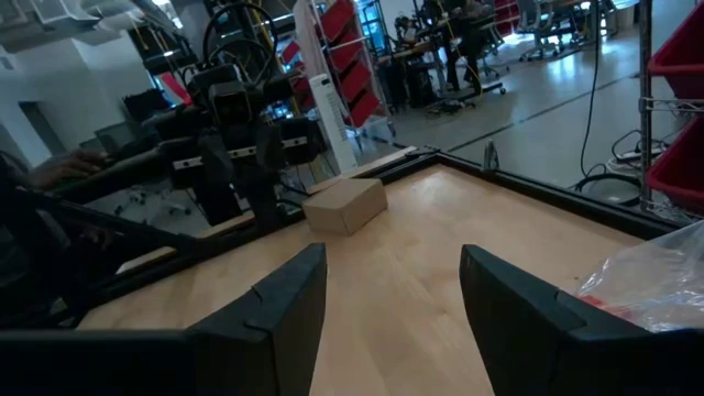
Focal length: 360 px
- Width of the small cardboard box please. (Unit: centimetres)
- 14.5 centimetres
